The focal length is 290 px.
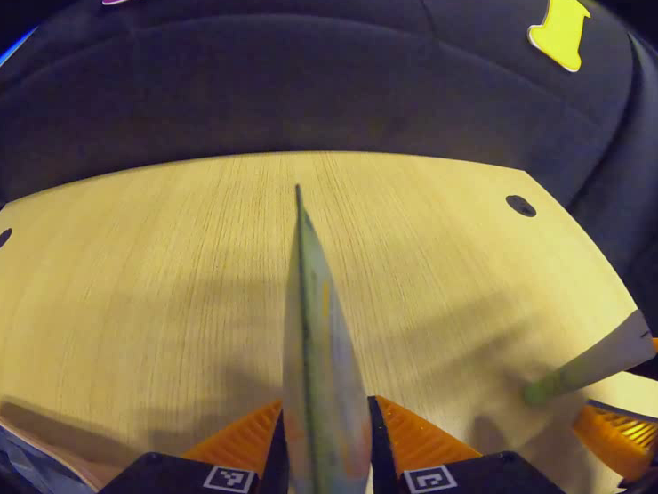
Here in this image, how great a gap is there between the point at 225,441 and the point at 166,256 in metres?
0.239

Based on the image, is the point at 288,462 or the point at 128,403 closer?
the point at 288,462

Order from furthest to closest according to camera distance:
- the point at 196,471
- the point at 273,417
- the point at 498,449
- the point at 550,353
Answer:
the point at 550,353 → the point at 498,449 → the point at 273,417 → the point at 196,471

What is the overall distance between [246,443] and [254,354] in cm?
12.8

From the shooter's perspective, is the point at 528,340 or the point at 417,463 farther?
the point at 528,340

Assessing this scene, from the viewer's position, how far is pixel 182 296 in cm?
23.8

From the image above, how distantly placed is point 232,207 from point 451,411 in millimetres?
332

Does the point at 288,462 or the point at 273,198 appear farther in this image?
the point at 273,198

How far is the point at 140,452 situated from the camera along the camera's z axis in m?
0.129

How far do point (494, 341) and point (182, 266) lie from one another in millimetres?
324

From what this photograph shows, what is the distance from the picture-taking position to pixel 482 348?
225 millimetres

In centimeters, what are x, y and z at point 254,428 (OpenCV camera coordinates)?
(-3.3, 8.9, 9.7)

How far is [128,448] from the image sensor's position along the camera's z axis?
12.9 centimetres

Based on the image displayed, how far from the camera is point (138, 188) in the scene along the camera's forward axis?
0.345 m

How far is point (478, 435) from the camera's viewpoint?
0.163 metres

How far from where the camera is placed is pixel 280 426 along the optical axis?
10.1 cm

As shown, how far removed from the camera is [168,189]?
0.344 metres

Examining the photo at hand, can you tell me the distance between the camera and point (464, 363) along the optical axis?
0.214m

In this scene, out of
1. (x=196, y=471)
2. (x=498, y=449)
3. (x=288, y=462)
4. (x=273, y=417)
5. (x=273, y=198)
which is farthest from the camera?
(x=273, y=198)

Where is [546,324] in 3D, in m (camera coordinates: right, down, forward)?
(0.251, 0.094, 0.246)

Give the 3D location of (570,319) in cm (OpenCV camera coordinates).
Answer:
(30.6, 9.5, 25.1)

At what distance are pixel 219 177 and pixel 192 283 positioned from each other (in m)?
0.192

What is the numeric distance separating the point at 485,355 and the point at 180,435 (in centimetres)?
27.9
